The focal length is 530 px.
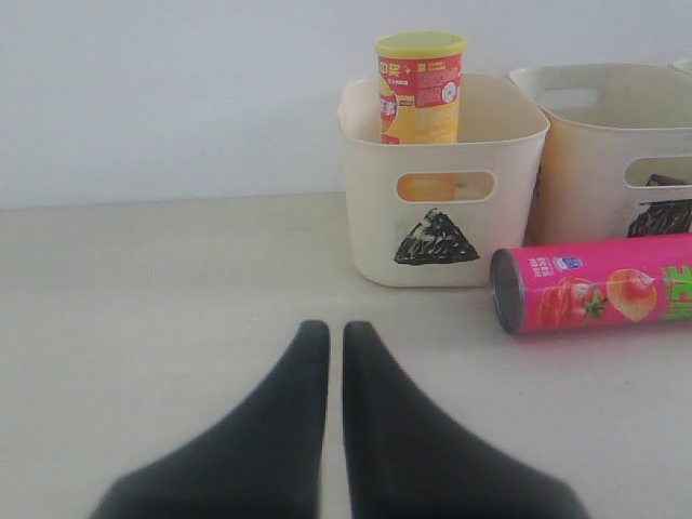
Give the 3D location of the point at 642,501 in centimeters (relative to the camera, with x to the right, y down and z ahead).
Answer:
(16.7, 14.9, 30.0)

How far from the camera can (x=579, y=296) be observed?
393mm

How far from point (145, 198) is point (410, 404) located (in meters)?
0.671

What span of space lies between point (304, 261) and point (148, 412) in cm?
21.9

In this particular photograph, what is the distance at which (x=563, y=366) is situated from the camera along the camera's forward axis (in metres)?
0.397

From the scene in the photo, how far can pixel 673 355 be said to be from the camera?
1.320 ft

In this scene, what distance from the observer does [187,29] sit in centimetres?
58.9

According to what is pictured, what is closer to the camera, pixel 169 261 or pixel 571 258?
pixel 571 258

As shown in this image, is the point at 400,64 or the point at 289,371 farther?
the point at 400,64

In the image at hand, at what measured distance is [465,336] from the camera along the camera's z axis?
430 mm

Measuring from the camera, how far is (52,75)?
1.990 ft

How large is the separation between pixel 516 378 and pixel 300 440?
0.353 m

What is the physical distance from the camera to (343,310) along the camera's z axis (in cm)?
46.8

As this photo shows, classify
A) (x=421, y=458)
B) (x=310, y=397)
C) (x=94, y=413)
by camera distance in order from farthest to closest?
(x=94, y=413), (x=310, y=397), (x=421, y=458)

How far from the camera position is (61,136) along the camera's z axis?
2.111ft

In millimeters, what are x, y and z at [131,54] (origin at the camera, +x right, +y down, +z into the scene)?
(-237, -202, 599)

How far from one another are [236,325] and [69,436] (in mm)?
144

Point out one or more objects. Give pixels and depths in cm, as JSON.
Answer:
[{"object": "triangle bin", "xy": [368, 233], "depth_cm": 46.9}, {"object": "pink chip tube", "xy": [595, 285], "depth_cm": 39.2}, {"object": "yellow chip tube", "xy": [420, 87], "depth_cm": 40.3}, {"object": "square bin", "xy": [579, 174], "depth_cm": 45.5}]
